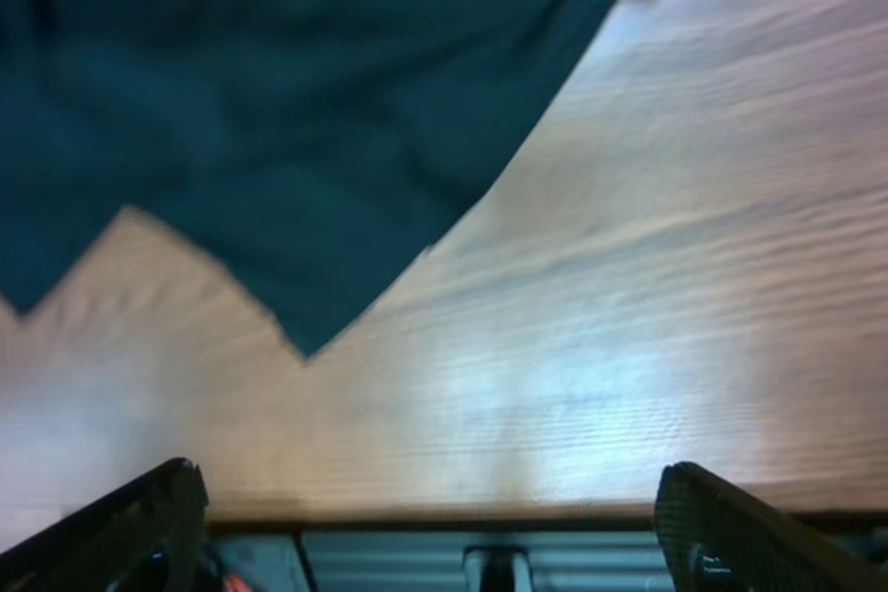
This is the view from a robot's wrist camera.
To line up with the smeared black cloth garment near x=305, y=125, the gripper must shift left.
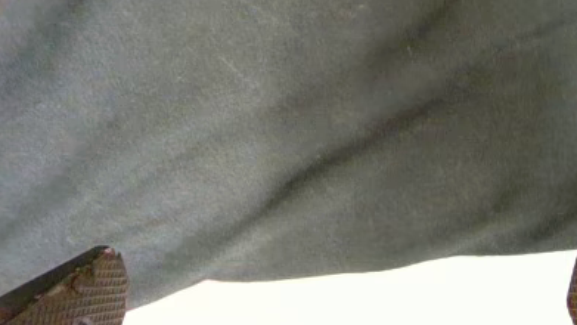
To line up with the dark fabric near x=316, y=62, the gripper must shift left.
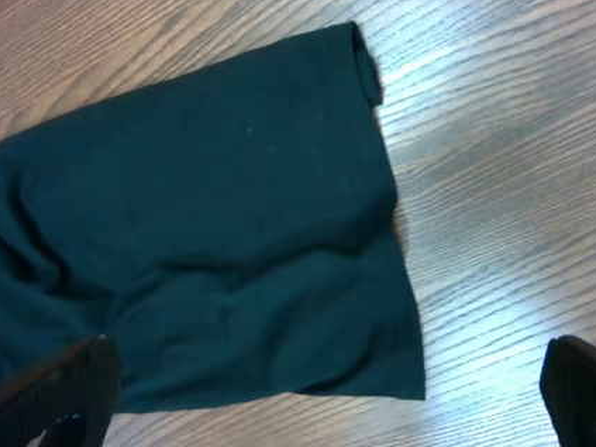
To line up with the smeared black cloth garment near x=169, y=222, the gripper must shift left.
